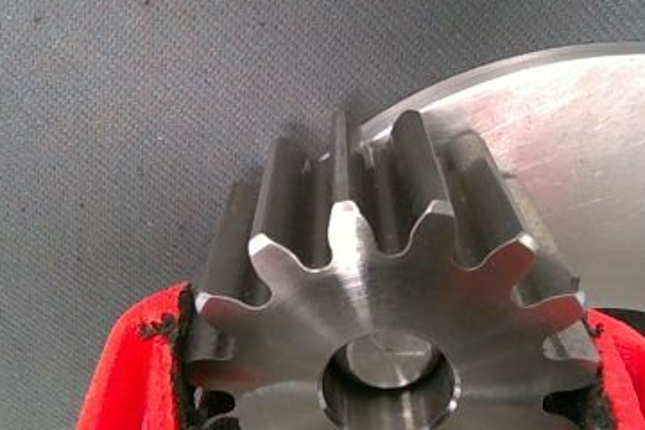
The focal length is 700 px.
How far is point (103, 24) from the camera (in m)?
0.109
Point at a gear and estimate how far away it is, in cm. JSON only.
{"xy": [389, 352], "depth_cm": 8.5}
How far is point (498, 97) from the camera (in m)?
0.106
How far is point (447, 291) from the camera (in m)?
0.074
